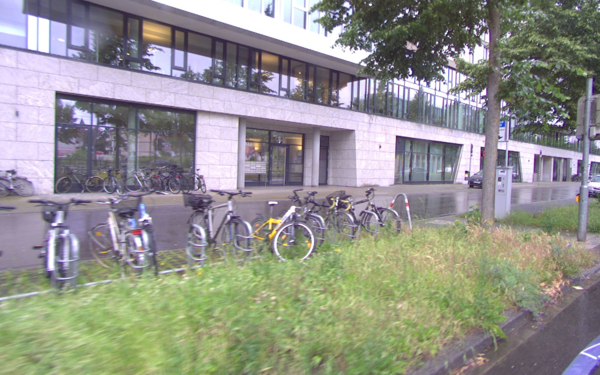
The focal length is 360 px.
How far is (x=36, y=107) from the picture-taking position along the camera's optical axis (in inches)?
500

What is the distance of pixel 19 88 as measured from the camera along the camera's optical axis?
40.5 ft

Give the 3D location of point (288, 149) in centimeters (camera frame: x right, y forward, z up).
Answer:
(-73, 2297, 235)

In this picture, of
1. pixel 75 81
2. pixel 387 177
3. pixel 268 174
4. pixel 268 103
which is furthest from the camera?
pixel 387 177

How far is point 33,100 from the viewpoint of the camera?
41.4 feet

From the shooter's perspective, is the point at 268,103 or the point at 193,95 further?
the point at 268,103

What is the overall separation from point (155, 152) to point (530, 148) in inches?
1658

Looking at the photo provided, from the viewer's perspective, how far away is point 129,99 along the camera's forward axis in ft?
47.9

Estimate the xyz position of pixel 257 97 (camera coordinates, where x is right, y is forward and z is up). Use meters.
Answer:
(-2.18, 18.47, 4.43)

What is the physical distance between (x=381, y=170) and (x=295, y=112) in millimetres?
8435

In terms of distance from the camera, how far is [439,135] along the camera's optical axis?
30.0 meters

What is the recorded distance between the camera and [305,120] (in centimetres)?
2064

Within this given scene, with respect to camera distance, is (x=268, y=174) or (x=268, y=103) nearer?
(x=268, y=103)

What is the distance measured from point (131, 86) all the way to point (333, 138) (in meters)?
13.8

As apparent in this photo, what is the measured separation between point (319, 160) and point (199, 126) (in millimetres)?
8245

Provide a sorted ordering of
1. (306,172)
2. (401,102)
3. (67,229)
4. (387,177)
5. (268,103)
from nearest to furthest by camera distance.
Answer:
(67,229) → (268,103) → (306,172) → (387,177) → (401,102)

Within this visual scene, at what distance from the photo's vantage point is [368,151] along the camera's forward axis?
2434 centimetres

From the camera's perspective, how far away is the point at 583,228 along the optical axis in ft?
26.4

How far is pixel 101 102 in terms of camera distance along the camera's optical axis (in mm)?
14425

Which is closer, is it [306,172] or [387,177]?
[306,172]

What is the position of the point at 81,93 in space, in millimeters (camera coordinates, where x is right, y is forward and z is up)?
(-8170, 13510, 3407)

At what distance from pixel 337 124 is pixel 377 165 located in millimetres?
4647

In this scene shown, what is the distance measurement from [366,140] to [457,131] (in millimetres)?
12241
